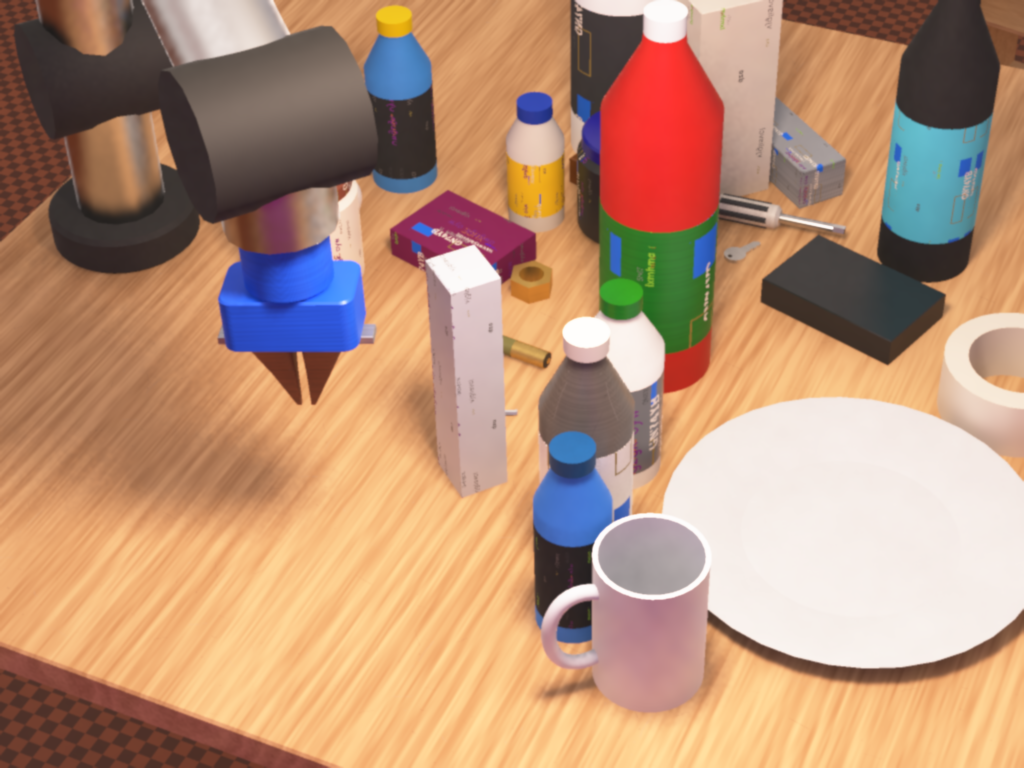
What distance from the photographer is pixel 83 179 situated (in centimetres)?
161.3

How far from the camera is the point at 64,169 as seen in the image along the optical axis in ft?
9.80

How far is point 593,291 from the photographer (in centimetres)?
160.8

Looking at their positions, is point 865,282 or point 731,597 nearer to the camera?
point 731,597

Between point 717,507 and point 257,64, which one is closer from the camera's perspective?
point 257,64

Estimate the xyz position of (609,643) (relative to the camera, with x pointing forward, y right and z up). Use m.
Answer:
(1.248, 0.062, -0.166)

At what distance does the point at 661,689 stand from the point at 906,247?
0.51 meters

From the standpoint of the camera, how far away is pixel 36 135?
3060 millimetres

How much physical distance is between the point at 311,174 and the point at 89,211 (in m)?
0.53

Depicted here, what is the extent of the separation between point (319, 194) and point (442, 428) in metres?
0.28

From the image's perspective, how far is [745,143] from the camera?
1.67m

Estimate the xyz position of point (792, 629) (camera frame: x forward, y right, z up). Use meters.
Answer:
(1.310, 0.188, -0.164)

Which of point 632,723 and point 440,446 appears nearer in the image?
point 632,723

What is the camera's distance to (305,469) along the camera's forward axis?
1456 mm

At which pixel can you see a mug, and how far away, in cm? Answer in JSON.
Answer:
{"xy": [638, 629], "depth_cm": 122.3}

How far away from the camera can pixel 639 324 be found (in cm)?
135.5

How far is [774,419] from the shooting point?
146.4 cm

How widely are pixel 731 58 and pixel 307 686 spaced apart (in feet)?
2.11
